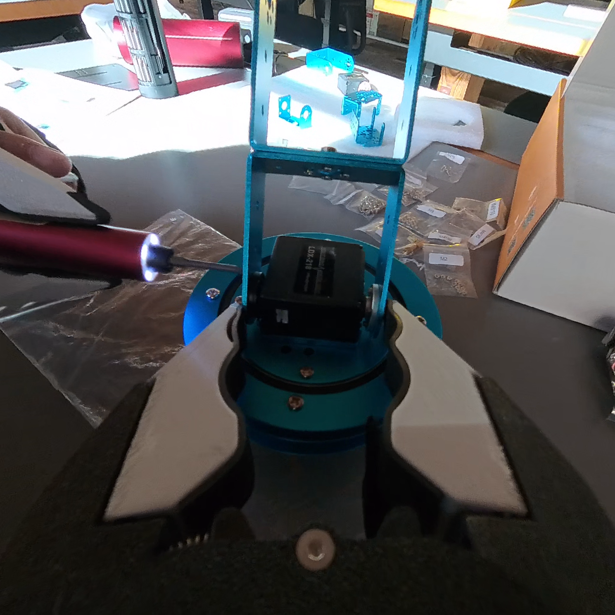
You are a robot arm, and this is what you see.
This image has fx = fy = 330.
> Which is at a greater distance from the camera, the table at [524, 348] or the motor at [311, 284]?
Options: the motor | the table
the table
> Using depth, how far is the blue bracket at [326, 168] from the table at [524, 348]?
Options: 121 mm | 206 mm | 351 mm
206 mm
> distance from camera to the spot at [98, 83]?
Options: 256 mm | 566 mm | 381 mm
566 mm
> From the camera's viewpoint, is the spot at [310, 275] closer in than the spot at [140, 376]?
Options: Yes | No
Yes
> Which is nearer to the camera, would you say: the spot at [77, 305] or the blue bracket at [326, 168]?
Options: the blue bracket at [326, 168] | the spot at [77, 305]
the blue bracket at [326, 168]
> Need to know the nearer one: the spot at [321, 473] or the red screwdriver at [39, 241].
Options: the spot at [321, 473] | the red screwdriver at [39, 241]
the red screwdriver at [39, 241]
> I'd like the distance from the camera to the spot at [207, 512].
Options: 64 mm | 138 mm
64 mm
